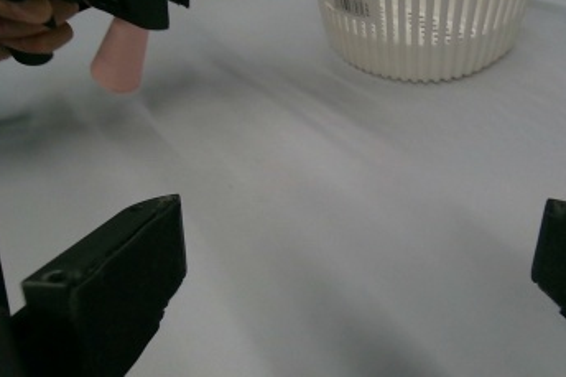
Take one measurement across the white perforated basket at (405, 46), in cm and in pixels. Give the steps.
Physical span ~ 12.9 cm
Edges: (328, 32), (517, 32)
Span in the image = 517 - 328 = 189 px
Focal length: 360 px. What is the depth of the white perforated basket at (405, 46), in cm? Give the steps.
Depth = focal length * physical span / span in the image = 360 * 12.9 / 189 = 24.6 cm
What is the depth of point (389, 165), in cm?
20.5
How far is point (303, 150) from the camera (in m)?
0.225
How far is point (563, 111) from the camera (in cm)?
20.6
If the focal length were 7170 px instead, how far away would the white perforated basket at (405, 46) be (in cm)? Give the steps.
Depth = focal length * physical span / span in the image = 7170 * 12.9 / 189 = 489.4 cm
